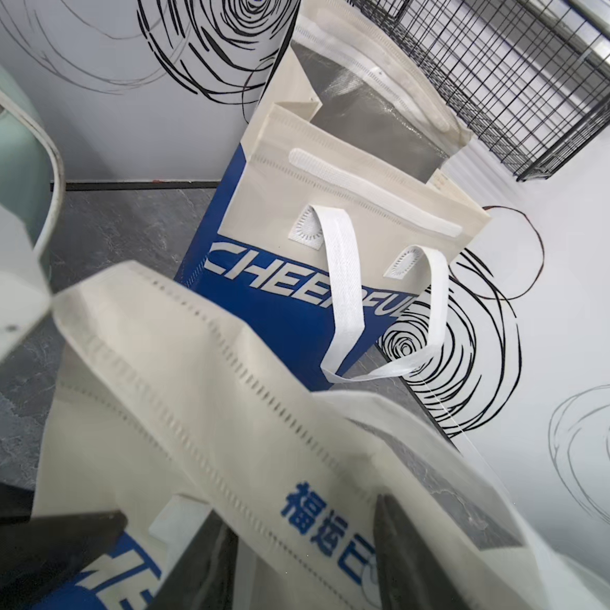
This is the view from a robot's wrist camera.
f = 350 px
In the plane normal to the approach direction, the tool must move to align with the opened bag seen at (x=357, y=219) by 3.2 cm to the right and 3.5 cm up.
The forward distance from the fingertips along the gripper's pointing direction to the opened bag seen at (x=357, y=219) is 17.5 cm.
